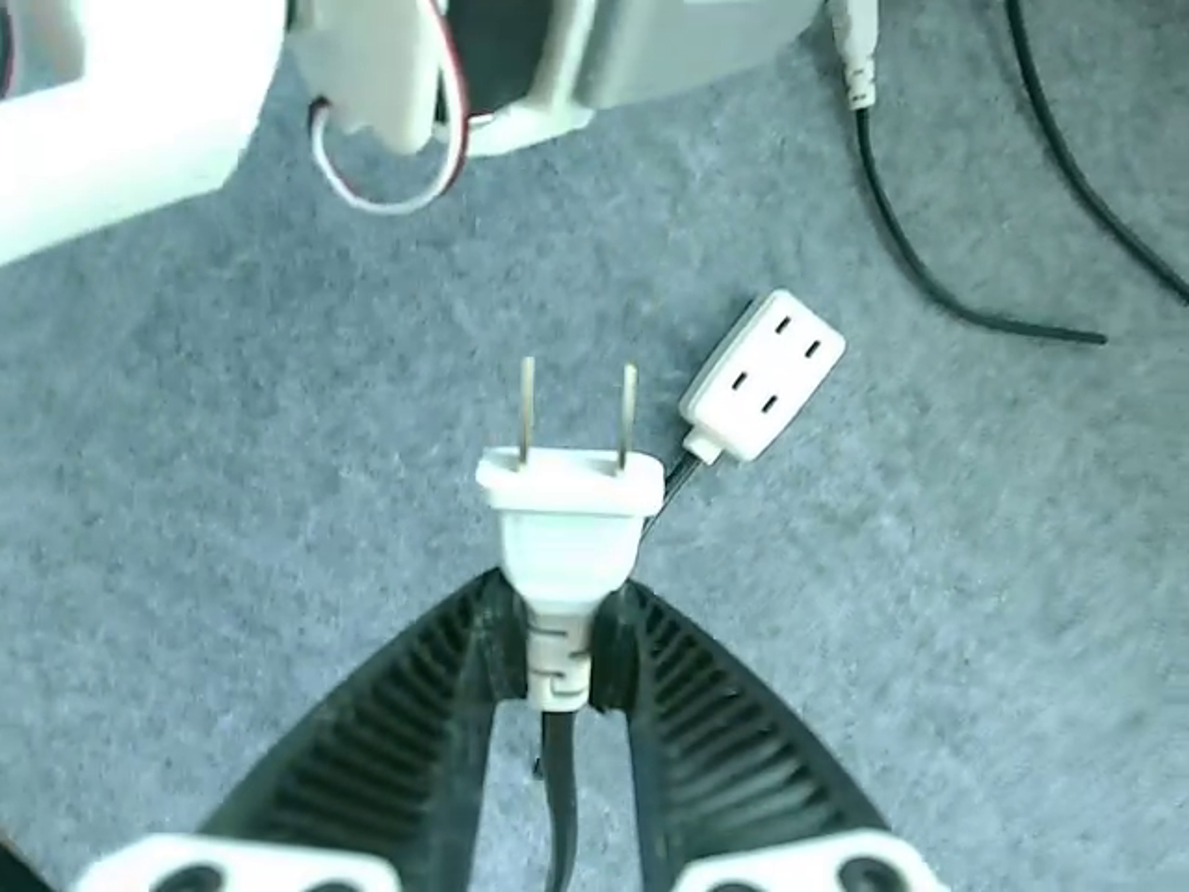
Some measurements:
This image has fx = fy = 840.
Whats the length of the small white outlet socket About 5.6 cm.
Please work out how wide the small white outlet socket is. Probably around 3.2 cm.
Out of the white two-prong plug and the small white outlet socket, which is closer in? The white two-prong plug, I think.
